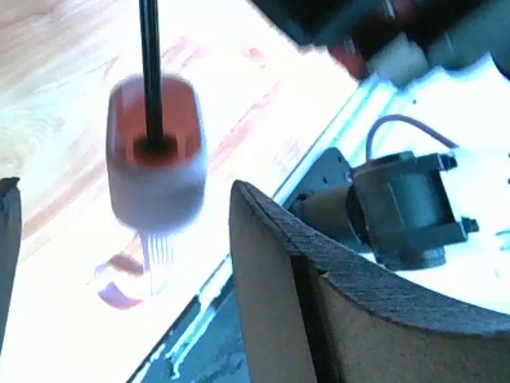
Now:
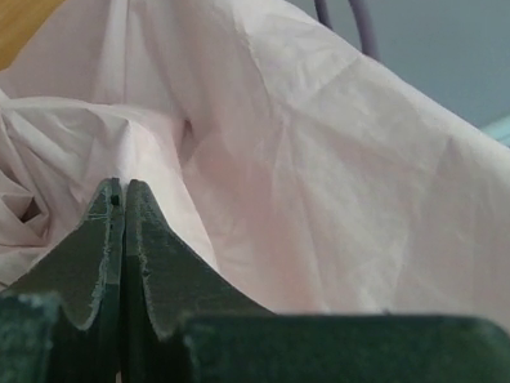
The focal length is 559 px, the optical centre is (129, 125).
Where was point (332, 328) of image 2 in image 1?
on the gripper
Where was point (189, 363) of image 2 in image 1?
on the gripper
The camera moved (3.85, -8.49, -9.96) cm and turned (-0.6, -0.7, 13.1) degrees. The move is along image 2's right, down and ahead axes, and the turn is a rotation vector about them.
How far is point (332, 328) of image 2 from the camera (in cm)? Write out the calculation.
Match in image 1: it moves with the camera, so can't triangulate
Estimated depth: about 3.4 cm
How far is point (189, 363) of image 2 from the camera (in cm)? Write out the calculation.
Match in image 1: it moves with the camera, so can't triangulate
Estimated depth: about 3.7 cm
